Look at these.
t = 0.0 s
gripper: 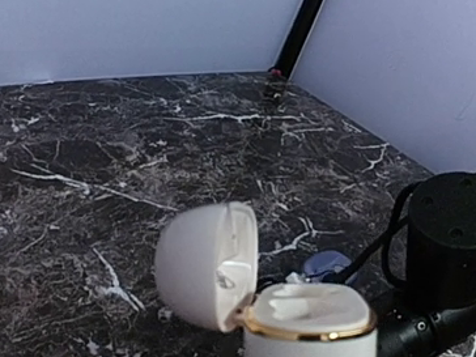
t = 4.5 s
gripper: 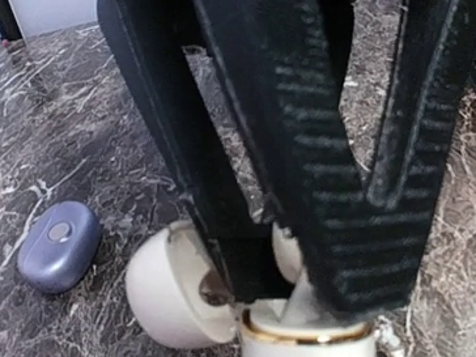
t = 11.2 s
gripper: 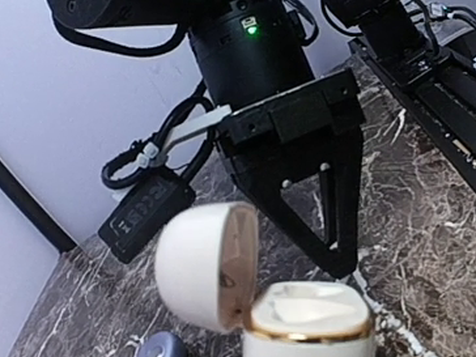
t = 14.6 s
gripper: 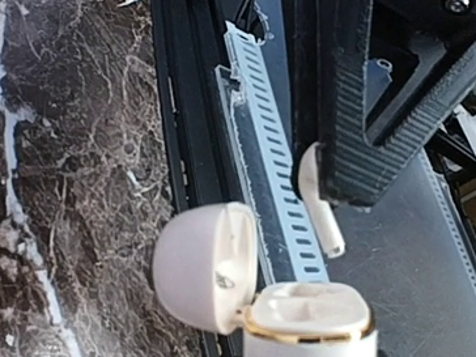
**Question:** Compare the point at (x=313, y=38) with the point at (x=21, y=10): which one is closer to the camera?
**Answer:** point at (x=313, y=38)

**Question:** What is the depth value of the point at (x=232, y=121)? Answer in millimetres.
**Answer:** 330

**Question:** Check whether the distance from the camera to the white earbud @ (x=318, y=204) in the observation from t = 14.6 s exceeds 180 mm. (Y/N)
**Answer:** N.

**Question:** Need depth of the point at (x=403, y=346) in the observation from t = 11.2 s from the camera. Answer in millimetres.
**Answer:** 228

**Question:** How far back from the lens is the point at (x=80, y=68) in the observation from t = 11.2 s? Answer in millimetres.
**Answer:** 775

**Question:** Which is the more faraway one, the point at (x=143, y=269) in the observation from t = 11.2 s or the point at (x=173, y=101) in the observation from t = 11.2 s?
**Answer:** point at (x=173, y=101) in the observation from t = 11.2 s

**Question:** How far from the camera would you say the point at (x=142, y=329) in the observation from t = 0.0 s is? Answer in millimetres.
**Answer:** 314

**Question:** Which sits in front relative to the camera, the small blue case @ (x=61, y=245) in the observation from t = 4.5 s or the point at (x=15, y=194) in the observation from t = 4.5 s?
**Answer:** small blue case @ (x=61, y=245) in the observation from t = 4.5 s

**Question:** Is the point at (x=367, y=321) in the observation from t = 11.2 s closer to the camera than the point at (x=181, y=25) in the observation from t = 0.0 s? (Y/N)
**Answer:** Y.

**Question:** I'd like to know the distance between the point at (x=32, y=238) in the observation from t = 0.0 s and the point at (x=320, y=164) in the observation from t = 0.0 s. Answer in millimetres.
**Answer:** 417

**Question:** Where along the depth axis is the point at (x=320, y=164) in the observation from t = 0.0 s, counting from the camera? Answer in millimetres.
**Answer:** 638

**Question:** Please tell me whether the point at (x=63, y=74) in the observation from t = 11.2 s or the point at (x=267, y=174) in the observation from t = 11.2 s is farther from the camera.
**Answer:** point at (x=63, y=74) in the observation from t = 11.2 s

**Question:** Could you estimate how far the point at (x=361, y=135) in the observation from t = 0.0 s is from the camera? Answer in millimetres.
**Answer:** 804

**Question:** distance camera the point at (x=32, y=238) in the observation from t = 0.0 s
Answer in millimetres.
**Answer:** 344

